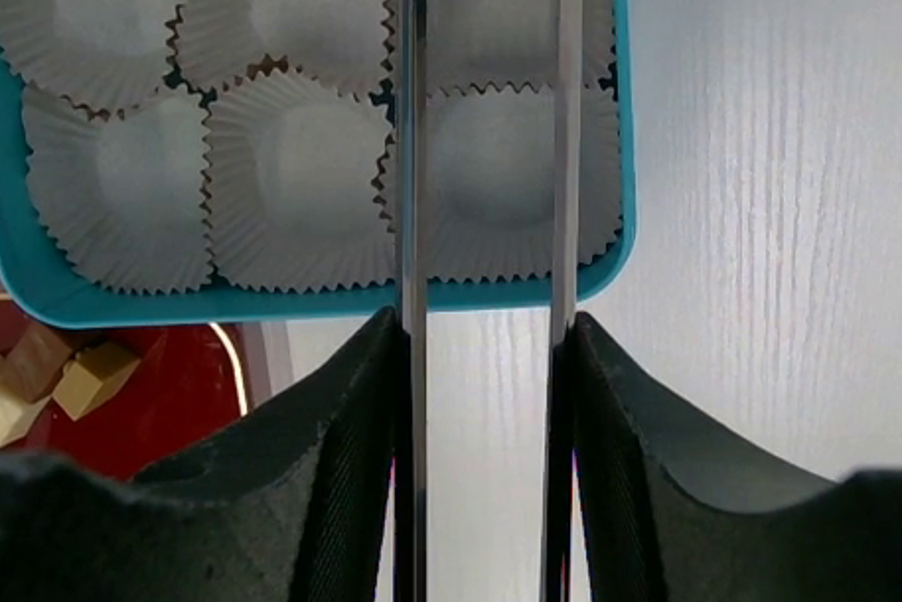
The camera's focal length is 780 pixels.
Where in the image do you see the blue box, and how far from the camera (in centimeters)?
<259, 306>, 22.8 centimeters
